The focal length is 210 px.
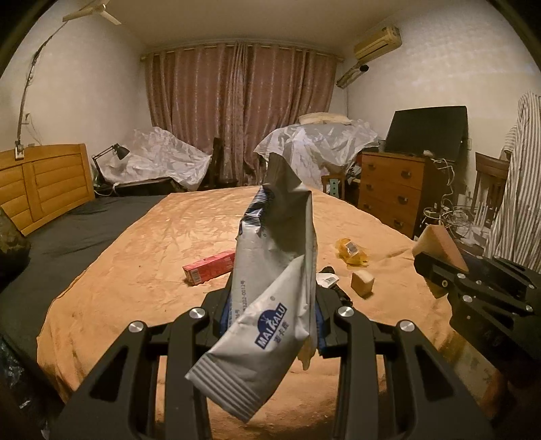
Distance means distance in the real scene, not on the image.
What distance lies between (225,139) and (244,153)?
0.31 metres

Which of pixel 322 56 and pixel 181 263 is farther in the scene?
pixel 322 56

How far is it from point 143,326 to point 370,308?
384 mm

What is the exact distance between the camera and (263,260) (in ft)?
0.30

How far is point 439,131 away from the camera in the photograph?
3.583 feet

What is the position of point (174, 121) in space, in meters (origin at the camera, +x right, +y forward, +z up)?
(-1.299, 2.270, 1.344)

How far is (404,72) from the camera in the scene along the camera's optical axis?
134.8 centimetres

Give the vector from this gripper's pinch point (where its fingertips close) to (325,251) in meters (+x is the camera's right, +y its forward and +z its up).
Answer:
(0.145, 0.433, -0.046)

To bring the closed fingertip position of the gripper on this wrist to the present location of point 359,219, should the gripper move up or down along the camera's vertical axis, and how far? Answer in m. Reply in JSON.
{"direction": "up", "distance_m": 0.048}

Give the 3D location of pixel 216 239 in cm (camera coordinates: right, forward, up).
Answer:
(-18.4, 65.1, -5.4)

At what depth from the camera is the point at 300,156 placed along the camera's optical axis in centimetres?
203.6

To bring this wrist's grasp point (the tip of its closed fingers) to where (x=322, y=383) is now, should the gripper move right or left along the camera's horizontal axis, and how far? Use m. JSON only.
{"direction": "right", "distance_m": 0.065}

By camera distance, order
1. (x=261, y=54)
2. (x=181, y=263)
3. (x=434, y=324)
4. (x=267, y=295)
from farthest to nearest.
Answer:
(x=261, y=54) > (x=181, y=263) > (x=434, y=324) > (x=267, y=295)

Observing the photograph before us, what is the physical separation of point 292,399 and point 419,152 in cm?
175.5

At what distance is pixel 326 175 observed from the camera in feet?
6.97

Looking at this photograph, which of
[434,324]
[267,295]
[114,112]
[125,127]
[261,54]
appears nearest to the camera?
[267,295]

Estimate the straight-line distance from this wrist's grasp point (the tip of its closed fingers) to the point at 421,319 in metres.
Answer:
0.35

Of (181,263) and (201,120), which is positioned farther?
(201,120)

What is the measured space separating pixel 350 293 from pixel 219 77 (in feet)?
9.33

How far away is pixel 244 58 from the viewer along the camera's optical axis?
210.9 cm

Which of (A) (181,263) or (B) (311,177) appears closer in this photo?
(A) (181,263)

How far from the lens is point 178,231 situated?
723mm

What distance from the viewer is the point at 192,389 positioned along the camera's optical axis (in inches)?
1.58

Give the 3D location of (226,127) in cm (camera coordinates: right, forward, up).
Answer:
(-59.5, 237.0, 120.4)

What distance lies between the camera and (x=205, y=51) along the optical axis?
1.99 metres

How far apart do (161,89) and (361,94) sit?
269.1cm

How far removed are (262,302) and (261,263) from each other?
2.2cm
